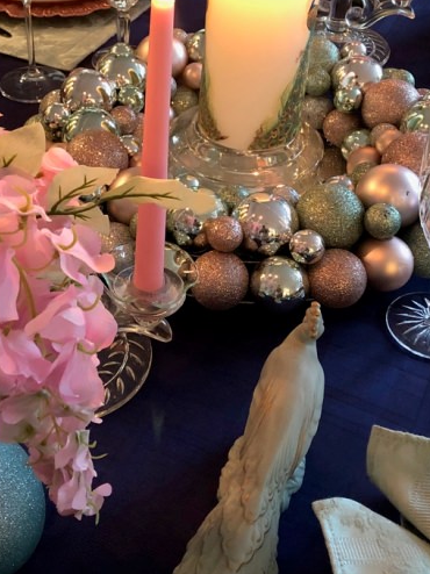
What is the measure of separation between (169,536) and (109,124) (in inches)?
14.9

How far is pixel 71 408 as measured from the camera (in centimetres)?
38

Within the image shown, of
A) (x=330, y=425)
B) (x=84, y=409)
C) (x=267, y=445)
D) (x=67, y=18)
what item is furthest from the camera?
(x=67, y=18)

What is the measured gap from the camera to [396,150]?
76 cm

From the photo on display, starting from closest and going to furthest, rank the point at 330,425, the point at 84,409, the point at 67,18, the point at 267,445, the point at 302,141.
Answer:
the point at 84,409 < the point at 267,445 < the point at 330,425 < the point at 302,141 < the point at 67,18

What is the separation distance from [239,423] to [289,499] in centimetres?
7

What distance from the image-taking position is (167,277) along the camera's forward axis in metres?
0.58

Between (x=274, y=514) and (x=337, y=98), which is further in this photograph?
(x=337, y=98)

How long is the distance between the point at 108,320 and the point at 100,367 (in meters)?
0.26

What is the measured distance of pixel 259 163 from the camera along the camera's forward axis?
2.49 feet

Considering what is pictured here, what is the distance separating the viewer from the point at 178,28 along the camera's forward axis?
1017 mm

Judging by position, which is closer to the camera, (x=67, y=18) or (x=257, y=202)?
(x=257, y=202)

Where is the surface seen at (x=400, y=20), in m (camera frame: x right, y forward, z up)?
(0.24, 1.11, 0.34)

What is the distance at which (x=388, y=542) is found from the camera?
52 cm

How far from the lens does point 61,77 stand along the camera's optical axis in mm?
935

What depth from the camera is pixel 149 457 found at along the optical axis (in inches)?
23.4

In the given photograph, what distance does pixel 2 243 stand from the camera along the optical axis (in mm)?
355

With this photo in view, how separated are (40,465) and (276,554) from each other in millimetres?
182

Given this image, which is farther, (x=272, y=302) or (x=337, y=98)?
(x=337, y=98)

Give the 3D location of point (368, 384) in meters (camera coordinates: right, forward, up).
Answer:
(0.11, 0.66, -0.07)

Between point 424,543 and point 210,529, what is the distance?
12cm

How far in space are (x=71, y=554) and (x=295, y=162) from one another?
40 cm

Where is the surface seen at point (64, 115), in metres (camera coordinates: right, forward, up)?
(-0.14, 0.79, 0.16)
